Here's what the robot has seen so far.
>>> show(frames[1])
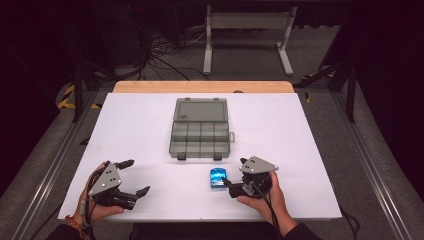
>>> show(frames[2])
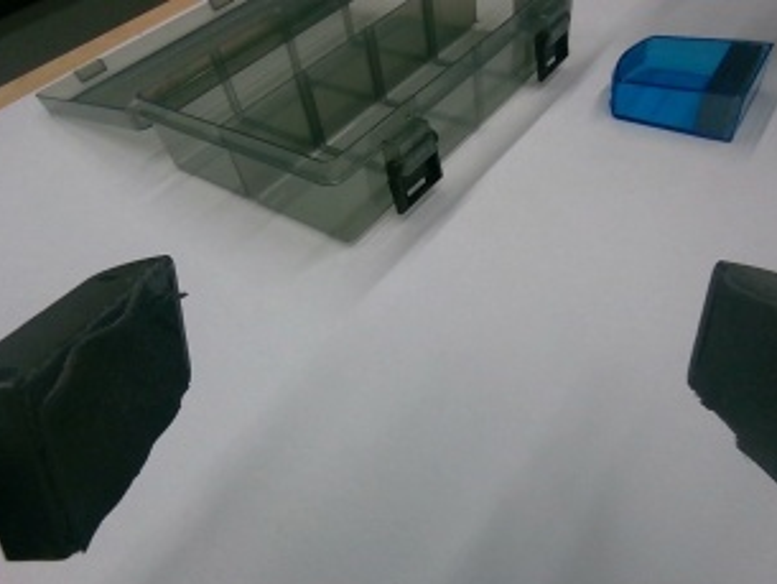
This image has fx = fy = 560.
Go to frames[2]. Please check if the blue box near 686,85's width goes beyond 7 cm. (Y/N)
N.
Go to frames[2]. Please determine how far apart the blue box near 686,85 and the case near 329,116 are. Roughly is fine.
17 cm.
